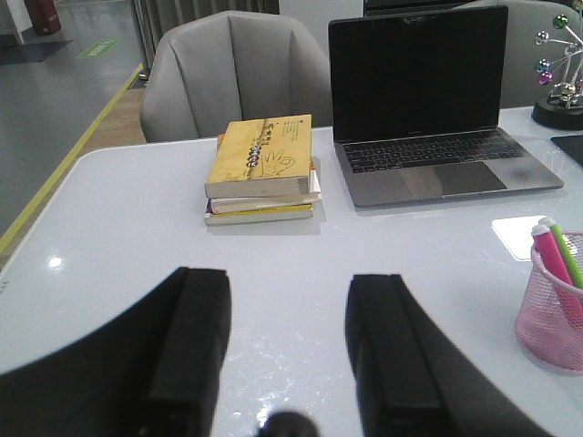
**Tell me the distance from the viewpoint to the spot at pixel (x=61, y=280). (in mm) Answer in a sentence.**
The spot at pixel (x=61, y=280) lies at roughly 562mm from the camera.

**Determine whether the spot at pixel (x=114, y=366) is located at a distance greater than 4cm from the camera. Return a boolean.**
true

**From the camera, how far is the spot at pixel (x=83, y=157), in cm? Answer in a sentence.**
The spot at pixel (x=83, y=157) sits 85.0cm from the camera.

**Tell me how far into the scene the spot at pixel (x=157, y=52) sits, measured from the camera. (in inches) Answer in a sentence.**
The estimated depth of the spot at pixel (x=157, y=52) from the camera is 42.2in.

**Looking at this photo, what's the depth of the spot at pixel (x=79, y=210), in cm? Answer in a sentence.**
The estimated depth of the spot at pixel (x=79, y=210) from the camera is 69.5cm.

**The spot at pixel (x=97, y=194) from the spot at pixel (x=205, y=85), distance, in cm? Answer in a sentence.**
The spot at pixel (x=205, y=85) lies at a distance from the spot at pixel (x=97, y=194) of about 46.0cm.

